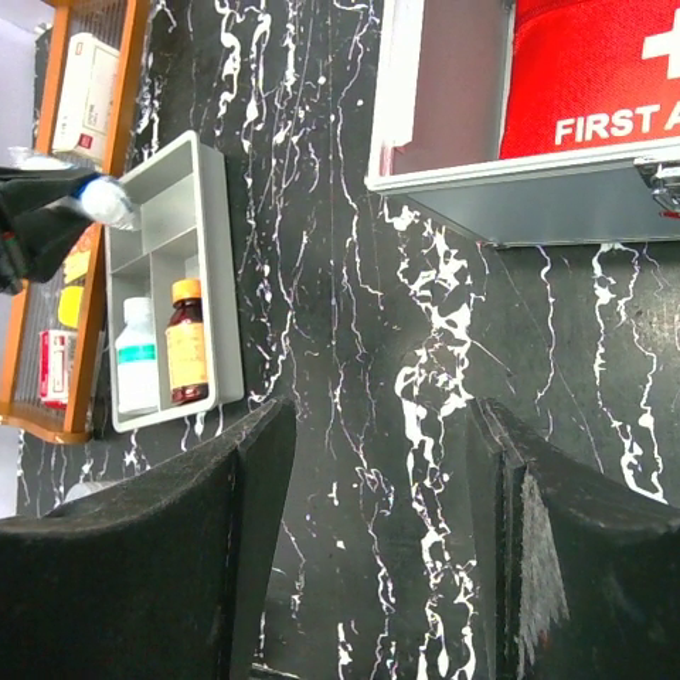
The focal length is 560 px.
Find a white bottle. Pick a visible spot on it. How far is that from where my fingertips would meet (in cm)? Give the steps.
Where the fingertips would meet: pixel (378, 408), depth ≈ 14.9 cm
White bottle: pixel (135, 346), depth ≈ 47.0 cm
Ahead = object depth - fingertip depth = 47.0 - 14.9 = 32.1 cm
Right of the fingertips ≈ -22.4 cm
Down from the fingertips ≈ -1.6 cm
Straight-line distance = √(ahead² + right² + down²) = √(32.1² + (-22.4)² + (-1.6)²) = 39.2 cm
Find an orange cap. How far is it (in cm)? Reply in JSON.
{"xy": [186, 289], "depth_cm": 44.6}
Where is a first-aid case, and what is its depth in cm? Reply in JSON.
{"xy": [539, 121], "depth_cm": 29.1}
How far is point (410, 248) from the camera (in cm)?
37.1
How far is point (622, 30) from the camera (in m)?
0.27
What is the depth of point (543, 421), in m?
0.31
